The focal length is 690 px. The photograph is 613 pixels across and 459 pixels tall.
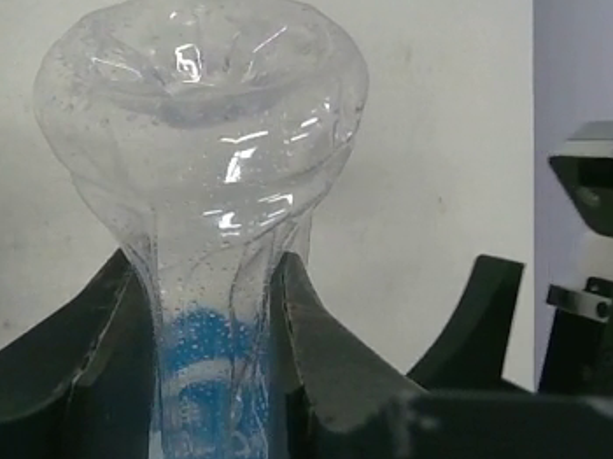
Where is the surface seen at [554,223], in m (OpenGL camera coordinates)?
(0.284, 0.008, -0.828)

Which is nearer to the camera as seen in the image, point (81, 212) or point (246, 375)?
point (246, 375)

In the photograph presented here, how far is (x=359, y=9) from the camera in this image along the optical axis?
1.833 ft

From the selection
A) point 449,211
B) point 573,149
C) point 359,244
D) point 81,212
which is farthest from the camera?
point 449,211

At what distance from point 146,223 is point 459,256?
0.574 metres

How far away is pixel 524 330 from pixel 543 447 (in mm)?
811

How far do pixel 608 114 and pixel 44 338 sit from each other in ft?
2.624

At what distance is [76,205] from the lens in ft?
1.276

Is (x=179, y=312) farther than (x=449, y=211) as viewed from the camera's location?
No

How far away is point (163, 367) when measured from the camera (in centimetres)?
12.9

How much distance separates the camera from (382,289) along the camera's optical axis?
1.969ft

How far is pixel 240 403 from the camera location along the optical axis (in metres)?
0.134

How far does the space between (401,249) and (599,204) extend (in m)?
0.353

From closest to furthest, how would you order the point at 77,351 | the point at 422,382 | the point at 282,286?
the point at 77,351 → the point at 282,286 → the point at 422,382

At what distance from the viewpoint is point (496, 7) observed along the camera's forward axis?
71.3 cm

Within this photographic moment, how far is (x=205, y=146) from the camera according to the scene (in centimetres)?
14.9

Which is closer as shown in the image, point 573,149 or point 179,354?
point 179,354

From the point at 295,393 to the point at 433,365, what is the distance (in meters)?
0.224

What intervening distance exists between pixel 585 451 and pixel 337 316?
53.0 cm

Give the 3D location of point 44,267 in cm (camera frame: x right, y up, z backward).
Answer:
(-14.7, -2.1, -37.7)

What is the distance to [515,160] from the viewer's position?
755mm

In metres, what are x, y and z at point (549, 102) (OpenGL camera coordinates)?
(0.282, 0.149, -0.828)

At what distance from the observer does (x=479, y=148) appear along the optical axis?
70.1 centimetres
